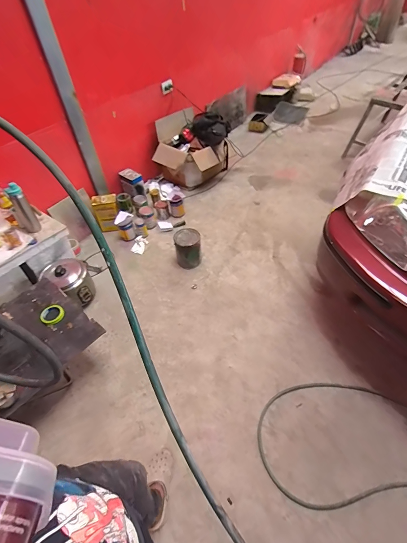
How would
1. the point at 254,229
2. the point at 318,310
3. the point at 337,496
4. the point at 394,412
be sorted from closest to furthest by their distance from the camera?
the point at 337,496 → the point at 394,412 → the point at 318,310 → the point at 254,229

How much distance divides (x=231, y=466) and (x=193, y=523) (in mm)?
227

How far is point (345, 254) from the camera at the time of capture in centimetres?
128.7

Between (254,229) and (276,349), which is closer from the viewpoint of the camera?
(276,349)

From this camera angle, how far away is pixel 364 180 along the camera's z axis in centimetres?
120.6

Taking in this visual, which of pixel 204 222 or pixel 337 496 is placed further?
pixel 204 222

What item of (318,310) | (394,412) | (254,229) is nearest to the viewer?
(394,412)

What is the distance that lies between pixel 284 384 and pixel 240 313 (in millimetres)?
429

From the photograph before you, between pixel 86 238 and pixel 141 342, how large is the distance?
5.986 feet

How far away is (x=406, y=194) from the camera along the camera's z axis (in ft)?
3.549

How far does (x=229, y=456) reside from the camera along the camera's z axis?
1169mm

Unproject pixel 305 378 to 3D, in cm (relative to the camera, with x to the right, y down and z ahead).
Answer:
(48.6, 51.0, 137.1)

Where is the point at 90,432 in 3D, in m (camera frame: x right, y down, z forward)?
(-0.474, 0.674, 1.200)

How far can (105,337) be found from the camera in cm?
151.2

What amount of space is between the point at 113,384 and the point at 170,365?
0.916 feet

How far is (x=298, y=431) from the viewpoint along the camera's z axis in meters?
1.247

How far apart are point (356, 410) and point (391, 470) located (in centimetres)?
23.2

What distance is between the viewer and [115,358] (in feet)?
4.782

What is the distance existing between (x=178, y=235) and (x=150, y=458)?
115.3 cm

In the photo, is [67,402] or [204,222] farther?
[204,222]

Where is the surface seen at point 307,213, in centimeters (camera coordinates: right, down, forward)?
(77.2, -43.2, 213.1)

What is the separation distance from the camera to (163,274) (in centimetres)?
180.1

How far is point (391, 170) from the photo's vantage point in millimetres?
1143
